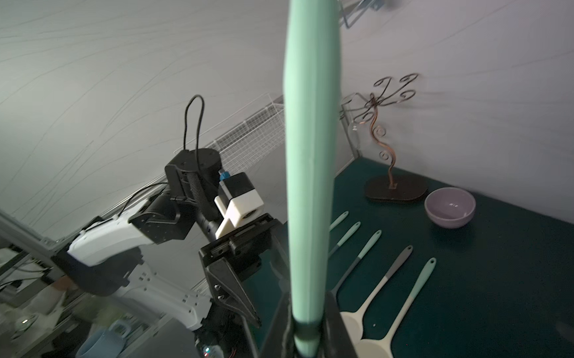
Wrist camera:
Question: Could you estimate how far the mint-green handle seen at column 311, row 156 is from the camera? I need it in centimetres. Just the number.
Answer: 5.0

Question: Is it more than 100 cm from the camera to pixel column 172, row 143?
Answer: No

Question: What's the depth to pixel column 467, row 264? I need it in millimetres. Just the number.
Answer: 514

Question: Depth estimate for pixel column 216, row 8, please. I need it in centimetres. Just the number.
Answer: 68.5

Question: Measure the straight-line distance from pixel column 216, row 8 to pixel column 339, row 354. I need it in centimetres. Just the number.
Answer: 84.5

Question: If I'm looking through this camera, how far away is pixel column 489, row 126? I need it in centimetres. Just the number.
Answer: 48.5

